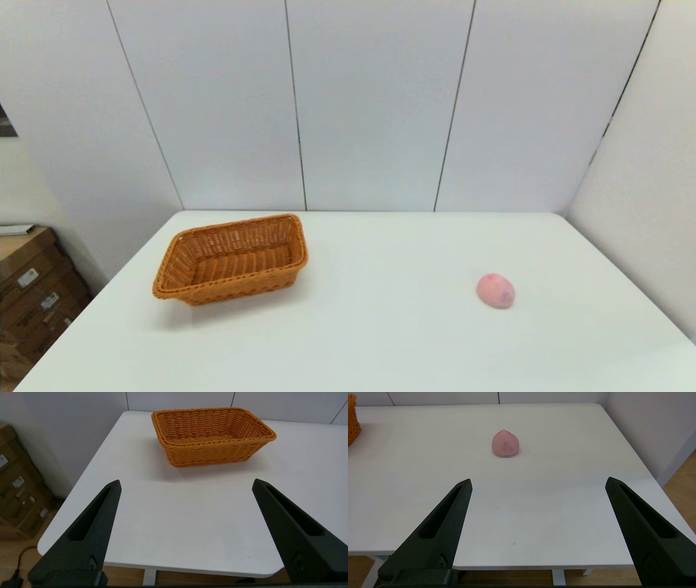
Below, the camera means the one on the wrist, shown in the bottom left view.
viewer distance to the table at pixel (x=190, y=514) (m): 0.366
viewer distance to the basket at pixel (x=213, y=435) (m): 0.583
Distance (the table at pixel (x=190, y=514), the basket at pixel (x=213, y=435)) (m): 0.333
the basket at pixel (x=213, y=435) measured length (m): 0.296
